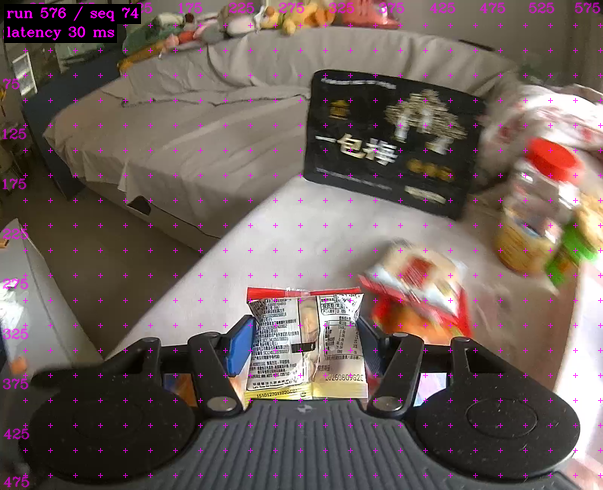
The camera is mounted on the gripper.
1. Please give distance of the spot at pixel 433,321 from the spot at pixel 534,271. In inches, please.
6.9
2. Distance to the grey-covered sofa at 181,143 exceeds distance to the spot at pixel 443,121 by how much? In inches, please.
18.6
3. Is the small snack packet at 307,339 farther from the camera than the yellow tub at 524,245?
No.
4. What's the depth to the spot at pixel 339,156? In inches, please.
14.6
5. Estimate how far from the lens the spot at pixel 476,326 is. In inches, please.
9.3
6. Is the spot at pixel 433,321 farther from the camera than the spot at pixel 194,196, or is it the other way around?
spot at pixel 194,196
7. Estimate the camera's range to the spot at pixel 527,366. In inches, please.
7.7
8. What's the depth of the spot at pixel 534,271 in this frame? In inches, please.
10.1
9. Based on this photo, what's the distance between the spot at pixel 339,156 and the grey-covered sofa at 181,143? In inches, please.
24.1
